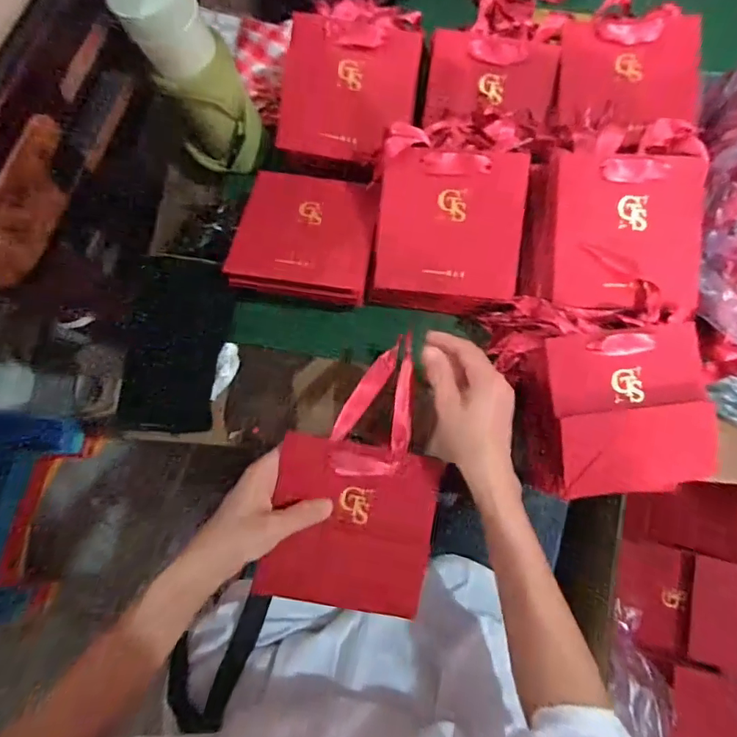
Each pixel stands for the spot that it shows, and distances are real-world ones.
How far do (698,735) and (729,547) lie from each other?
0.249m

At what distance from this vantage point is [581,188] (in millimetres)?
422

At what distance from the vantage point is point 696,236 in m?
0.436

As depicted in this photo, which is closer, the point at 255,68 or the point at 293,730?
the point at 293,730

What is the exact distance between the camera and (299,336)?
54.8 cm

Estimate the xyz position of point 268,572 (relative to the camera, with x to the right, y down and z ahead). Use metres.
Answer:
(-0.082, 0.169, 0.425)

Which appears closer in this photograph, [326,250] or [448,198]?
[448,198]

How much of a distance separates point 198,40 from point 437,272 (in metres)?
0.315

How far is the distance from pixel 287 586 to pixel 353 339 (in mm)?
247

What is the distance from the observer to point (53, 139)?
16.32 inches

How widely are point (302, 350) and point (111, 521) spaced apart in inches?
32.07

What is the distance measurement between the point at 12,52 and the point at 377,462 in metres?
0.423

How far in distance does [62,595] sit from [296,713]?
949 mm

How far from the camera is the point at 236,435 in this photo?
55.7cm

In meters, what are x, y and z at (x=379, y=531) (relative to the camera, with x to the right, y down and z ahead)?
(0.011, 0.140, 0.434)

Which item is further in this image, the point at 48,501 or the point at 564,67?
the point at 48,501

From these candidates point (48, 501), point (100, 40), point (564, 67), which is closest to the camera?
point (100, 40)

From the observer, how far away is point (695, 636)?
68.0 centimetres

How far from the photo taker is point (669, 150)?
0.418 meters

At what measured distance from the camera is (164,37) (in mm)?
426

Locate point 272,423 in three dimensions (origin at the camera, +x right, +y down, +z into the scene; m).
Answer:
(-0.104, 0.059, 0.553)

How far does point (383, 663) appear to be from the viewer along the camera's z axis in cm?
47.7

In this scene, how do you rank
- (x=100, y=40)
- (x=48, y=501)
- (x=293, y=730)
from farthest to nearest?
1. (x=48, y=501)
2. (x=100, y=40)
3. (x=293, y=730)
